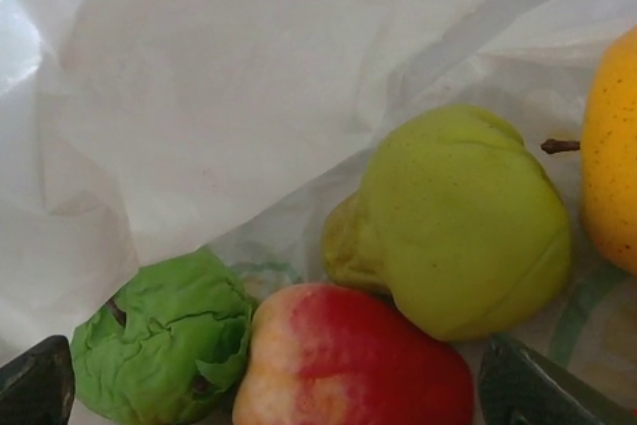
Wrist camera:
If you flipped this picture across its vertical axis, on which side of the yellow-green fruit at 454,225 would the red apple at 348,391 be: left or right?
right

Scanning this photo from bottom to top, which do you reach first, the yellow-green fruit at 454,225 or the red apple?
the red apple

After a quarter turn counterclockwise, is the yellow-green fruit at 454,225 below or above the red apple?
above

